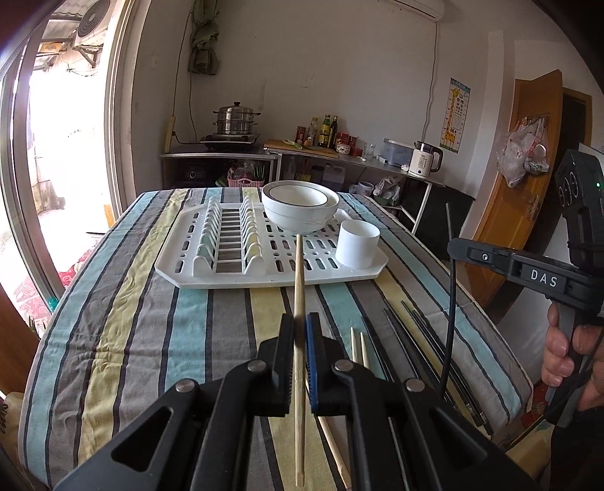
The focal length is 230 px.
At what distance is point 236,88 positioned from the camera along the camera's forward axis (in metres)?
1.325

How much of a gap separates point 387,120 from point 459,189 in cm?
100.5

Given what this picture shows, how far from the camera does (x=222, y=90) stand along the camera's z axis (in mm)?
1316

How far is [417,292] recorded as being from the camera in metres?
0.371

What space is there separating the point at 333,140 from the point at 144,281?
5.332 feet

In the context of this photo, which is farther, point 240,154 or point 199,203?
point 240,154

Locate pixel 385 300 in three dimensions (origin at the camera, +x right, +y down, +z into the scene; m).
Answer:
(0.136, 0.064, 0.341)

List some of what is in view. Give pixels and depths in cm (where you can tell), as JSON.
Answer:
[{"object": "wooden chopstick", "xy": [299, 287]}, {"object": "white drying rack", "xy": [189, 272], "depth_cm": 31.5}, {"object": "steamer pot", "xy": [236, 121], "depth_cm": 121.4}, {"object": "white cup", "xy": [357, 244], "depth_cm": 35.9}]

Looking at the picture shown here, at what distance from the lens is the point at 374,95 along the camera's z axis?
1.370 meters

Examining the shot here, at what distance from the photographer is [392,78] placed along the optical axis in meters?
1.275

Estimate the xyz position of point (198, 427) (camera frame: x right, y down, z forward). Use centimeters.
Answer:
(-3.2, 5.3, 5.5)

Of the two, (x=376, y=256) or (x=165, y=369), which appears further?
(x=376, y=256)

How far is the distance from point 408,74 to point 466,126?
0.720 m

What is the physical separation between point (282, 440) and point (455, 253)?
22.4 centimetres

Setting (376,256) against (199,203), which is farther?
(199,203)

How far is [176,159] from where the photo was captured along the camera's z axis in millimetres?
1283

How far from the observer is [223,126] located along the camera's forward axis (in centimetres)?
122.6

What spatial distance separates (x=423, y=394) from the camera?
58 millimetres
